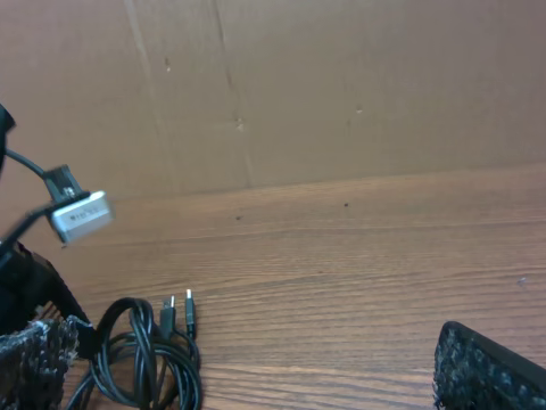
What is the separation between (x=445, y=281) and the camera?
36.6 cm

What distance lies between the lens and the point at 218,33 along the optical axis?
0.56 metres

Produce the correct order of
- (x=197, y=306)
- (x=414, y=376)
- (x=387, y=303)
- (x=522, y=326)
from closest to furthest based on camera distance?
(x=414, y=376) < (x=522, y=326) < (x=387, y=303) < (x=197, y=306)

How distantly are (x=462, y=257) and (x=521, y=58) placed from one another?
0.32m

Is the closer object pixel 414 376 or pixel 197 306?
pixel 414 376

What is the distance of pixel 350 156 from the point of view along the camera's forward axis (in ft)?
2.00

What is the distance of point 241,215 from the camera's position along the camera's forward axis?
0.56 m

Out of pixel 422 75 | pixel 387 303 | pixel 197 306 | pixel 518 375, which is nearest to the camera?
pixel 518 375

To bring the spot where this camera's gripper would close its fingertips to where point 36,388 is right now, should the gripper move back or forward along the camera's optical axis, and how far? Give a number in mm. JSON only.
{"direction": "back", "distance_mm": 17}

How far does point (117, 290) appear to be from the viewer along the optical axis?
441 mm

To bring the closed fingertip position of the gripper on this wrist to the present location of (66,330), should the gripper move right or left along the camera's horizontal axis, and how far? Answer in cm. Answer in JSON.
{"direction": "left", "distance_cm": 4.8}

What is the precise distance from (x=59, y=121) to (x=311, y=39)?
18.57 inches

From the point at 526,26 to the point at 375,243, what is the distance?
35.5cm

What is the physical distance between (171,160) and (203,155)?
0.06 m

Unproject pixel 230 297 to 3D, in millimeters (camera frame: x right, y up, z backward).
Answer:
(-46, -100, -397)

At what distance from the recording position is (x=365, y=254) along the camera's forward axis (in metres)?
0.43

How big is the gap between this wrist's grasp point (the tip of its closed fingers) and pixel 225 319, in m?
0.29

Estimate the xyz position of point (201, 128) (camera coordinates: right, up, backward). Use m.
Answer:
(-0.122, 0.131, -0.626)

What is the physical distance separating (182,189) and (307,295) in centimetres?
38.5

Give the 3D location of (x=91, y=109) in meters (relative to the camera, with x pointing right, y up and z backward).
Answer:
(-0.323, 0.169, -0.642)

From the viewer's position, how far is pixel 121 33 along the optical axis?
57.7cm

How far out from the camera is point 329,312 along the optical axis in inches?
13.95

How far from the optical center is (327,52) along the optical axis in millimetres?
546

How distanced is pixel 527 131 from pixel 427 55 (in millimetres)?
189

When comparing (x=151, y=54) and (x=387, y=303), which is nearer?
(x=387, y=303)

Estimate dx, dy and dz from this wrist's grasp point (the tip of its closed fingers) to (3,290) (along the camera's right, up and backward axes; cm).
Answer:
(-17.3, -2.2, -13.9)

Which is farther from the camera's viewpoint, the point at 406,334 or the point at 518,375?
the point at 406,334
